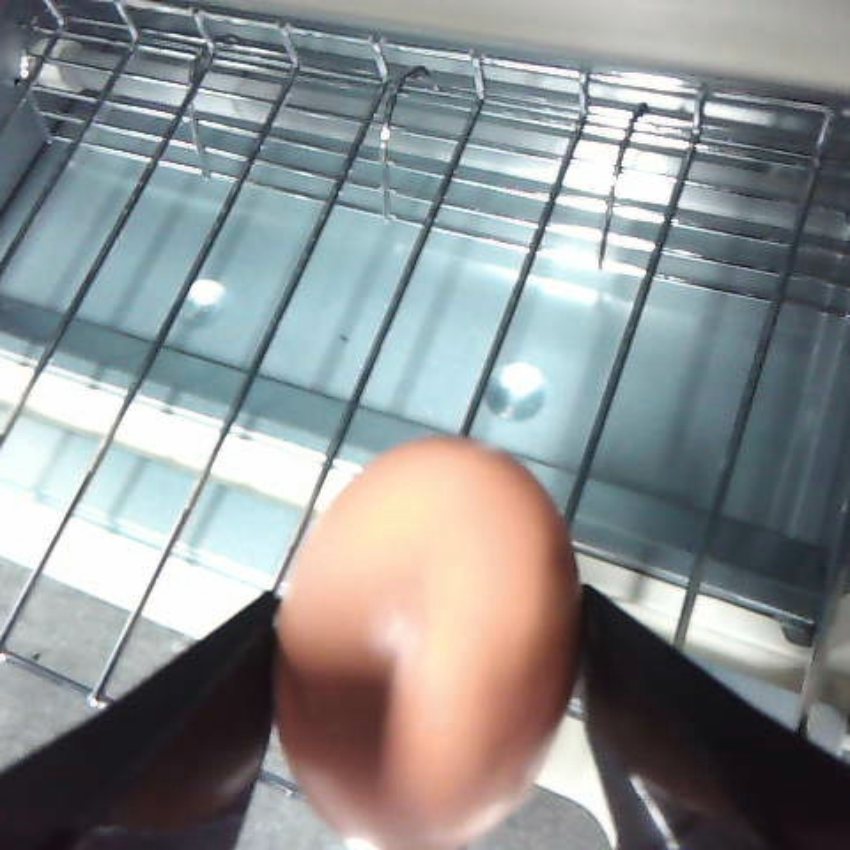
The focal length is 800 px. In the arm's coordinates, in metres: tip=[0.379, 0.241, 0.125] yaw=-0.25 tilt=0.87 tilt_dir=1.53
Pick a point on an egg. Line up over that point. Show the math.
Egg: pixel (424, 672)
Spot straight below the gripper: (431, 614)
Offset right in the image ~ 0.006 m
Offset up in the image ~ -0.014 m
Image right, in the arm's axes = (cos(yaw), sin(yaw)) = (cos(-0.25), sin(-0.25)) = (0.969, -0.247)
Image up, in the arm's axes = (-sin(yaw), cos(yaw)) = (0.247, 0.969)
Move = offset right * image right + offset up * image up = 0.006 * (0.969, -0.247) + (-0.014) * (0.247, 0.969) = (0.002, -0.015) m
New position = tip + move = (0.379, 0.241) + (0.002, -0.015) = (0.381, 0.226) m
Distance to move = sqrt(0.002**2 + (-0.015)**2) = 0.015 m
Already lined up (within 0.02 m)? 0.015 < 0.02, so yes
